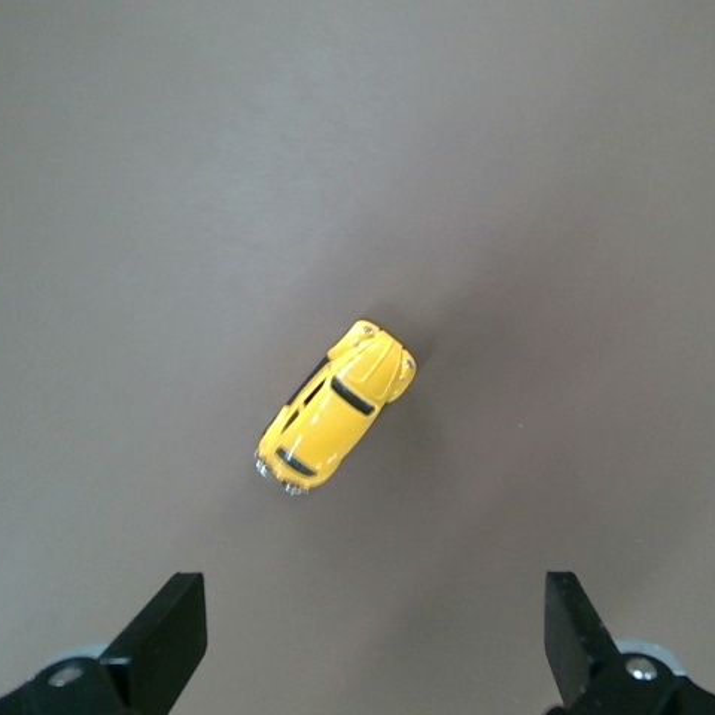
What is the true length of the yellow beetle car, not its size in pixels, in centimeters? No need to be exact. Spell it out.
Answer:
eleven centimetres
